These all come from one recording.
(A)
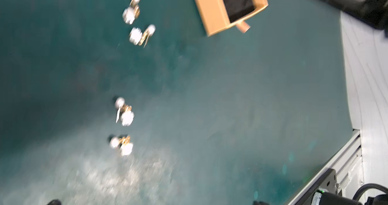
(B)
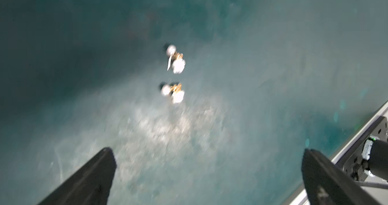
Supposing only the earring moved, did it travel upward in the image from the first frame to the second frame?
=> yes
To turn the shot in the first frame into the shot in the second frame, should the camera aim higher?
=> no
